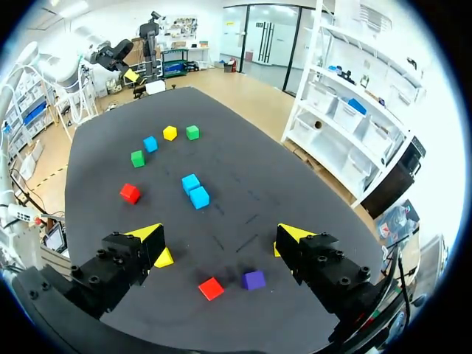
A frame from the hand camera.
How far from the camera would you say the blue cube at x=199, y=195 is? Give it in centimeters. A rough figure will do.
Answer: Roughly 30cm
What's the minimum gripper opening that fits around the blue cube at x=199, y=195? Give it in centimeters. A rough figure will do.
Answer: Roughly 3cm
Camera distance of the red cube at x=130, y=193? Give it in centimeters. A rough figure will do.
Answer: Roughly 28cm
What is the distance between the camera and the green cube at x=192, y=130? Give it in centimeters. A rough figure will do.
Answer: Roughly 44cm
